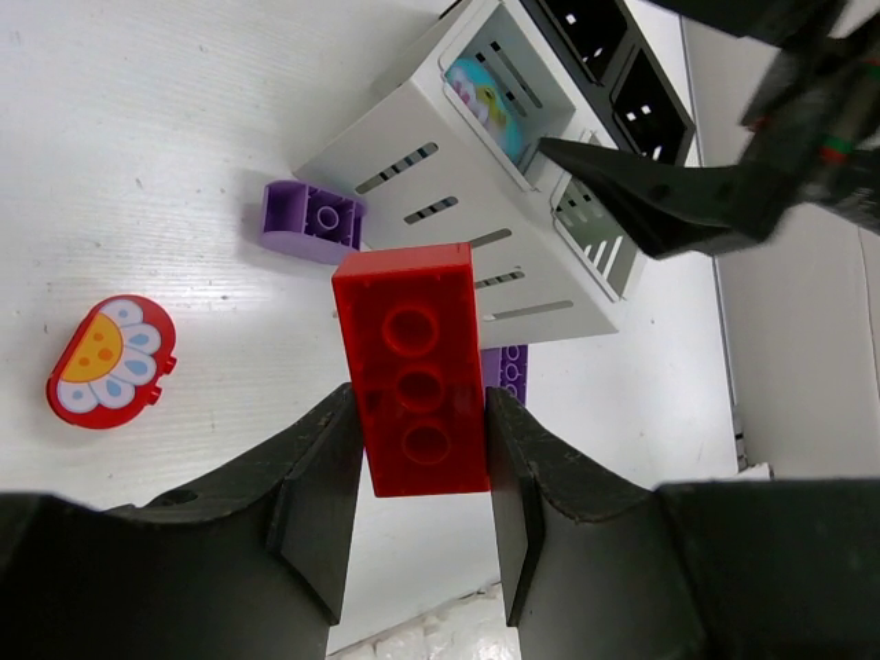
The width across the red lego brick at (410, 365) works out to three centimetres.
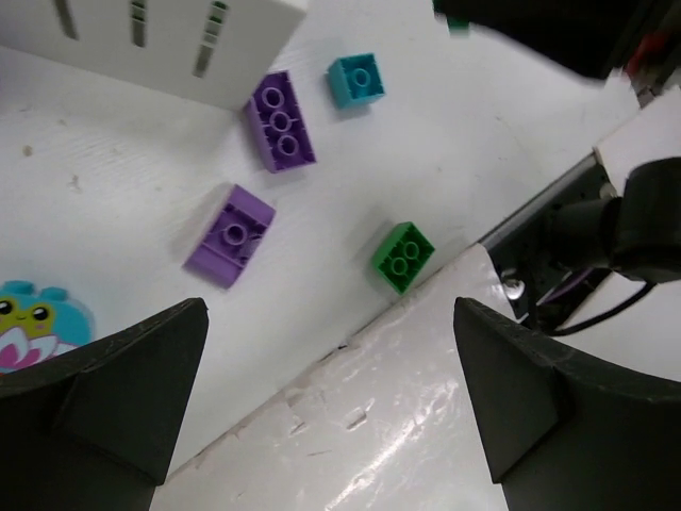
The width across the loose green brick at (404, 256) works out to five centimetres.
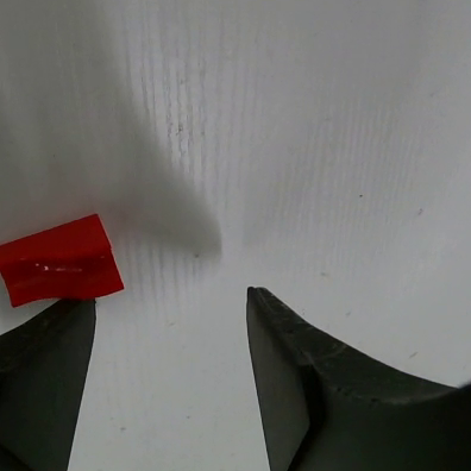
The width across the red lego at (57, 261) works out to two centimetres.
